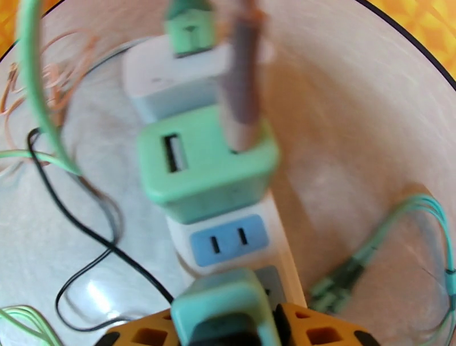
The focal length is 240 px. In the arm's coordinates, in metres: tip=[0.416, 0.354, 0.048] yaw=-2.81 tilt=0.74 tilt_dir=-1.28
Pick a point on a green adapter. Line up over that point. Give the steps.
Green adapter: at (205, 165)
Where the gripper would land: (242, 305)
Offset right in the picture ≈ -0.012 m
Offset up in the picture ≈ 0.046 m
Picture right, in the arm's axes = (cos(yaw), sin(yaw)) = (cos(-2.81), sin(-2.81)) = (-0.946, -0.326)
Picture up, in the arm's axes = (-sin(yaw), cos(yaw)) = (0.326, -0.946)
Move = offset right · picture right + offset up · picture up = -0.012 · (-0.946, -0.326) + 0.046 · (0.326, -0.946) = (0.026, -0.040) m
Goal = tip + move = (0.416, 0.354) + (0.026, -0.040) = (0.442, 0.314) m
Length of the move = √(0.026² + (-0.040)²) = 0.048 m
Already lined up (within 0.02 m)? 0.048 ≥ 0.02, so no
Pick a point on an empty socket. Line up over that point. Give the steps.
Empty socket: at (228, 239)
Where the gripper would land: (242, 305)
Offset right in the picture ≈ -0.005 m
Offset up in the picture ≈ 0.027 m
Picture right, in the arm's axes = (cos(yaw), sin(yaw)) = (cos(-2.81), sin(-2.81)) = (-0.946, -0.326)
Picture up, in the arm's axes = (-sin(yaw), cos(yaw)) = (0.326, -0.946)
Move = offset right · picture right + offset up · picture up = -0.005 · (-0.946, -0.326) + 0.027 · (0.326, -0.946) = (0.014, -0.024) m
Goal = tip + move = (0.416, 0.354) + (0.014, -0.024) = (0.430, 0.330) m
Length of the move = √(0.014² + (-0.024)²) = 0.028 m
Already lined up (within 0.02 m)? 0.028 ≥ 0.02, so no
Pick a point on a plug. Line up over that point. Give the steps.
Plug: at (219, 301)
Where the gripper would land: (242, 305)
Offset right in the picture ≈ -0.008 m
Offset up in the picture ≈ 0.009 m
Picture right, in the arm's axes = (cos(yaw), sin(yaw)) = (cos(-2.81), sin(-2.81)) = (-0.946, -0.326)
Picture up, in the arm's axes = (-sin(yaw), cos(yaw)) = (0.326, -0.946)
Move = offset right · picture right + offset up · picture up = -0.008 · (-0.946, -0.326) + 0.009 · (0.326, -0.946) = (0.011, -0.006) m
Goal = tip + move = (0.416, 0.354) + (0.011, -0.006) = (0.427, 0.348) m
Length of the move = √(0.011² + (-0.006)²) = 0.013 m
Already lined up (within 0.02 m)? 0.013 < 0.02, so yes
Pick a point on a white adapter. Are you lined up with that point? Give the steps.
White adapter: at (171, 85)
Where the gripper would land: (242, 305)
Offset right in the picture ≈ -0.024 m
Offset up in the picture ≈ 0.075 m
Picture right, in the arm's axes = (cos(yaw), sin(yaw)) = (cos(-2.81), sin(-2.81)) = (-0.946, -0.326)
Picture up, in the arm's axes = (-sin(yaw), cos(yaw)) = (0.326, -0.946)
Move = offset right · picture right + offset up · picture up = -0.024 · (-0.946, -0.326) + 0.075 · (0.326, -0.946) = (0.047, -0.063) m
Goal = tip + move = (0.416, 0.354) + (0.047, -0.063) = (0.463, 0.291) m
Length of the move = √(0.047² + (-0.063)²) = 0.079 m
Lined up (within 0.02 m)? 0.079 ≥ 0.02, so no
